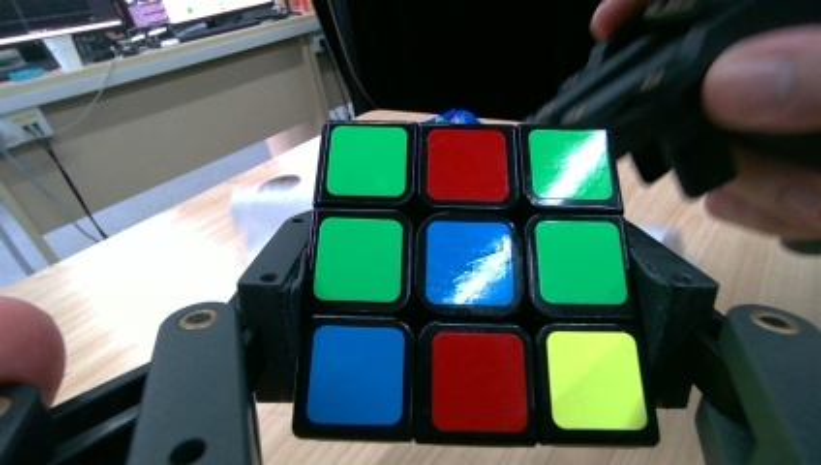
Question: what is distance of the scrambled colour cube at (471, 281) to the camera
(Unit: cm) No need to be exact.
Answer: Its depth is about 8 cm.

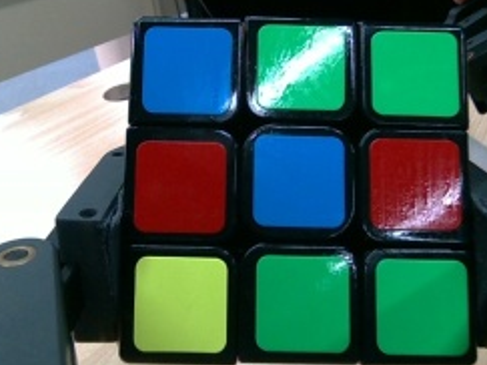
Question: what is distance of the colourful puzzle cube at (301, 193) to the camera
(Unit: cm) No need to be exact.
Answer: Its depth is about 8 cm.

